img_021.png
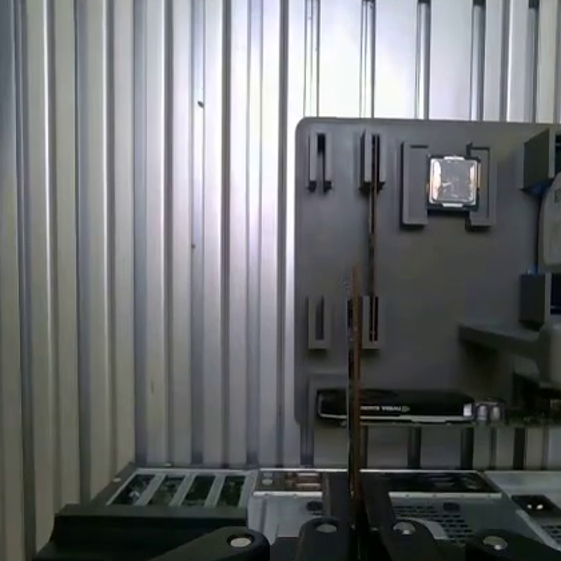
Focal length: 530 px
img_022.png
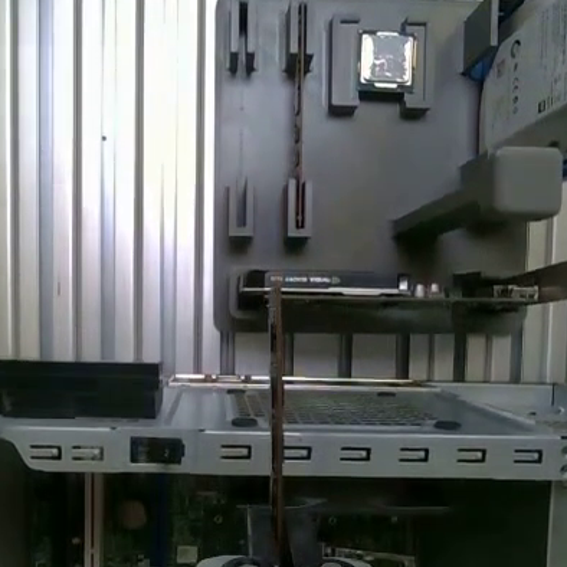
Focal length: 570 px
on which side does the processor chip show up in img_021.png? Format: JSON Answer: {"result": "right"}
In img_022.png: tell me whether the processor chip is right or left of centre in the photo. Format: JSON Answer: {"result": "right"}
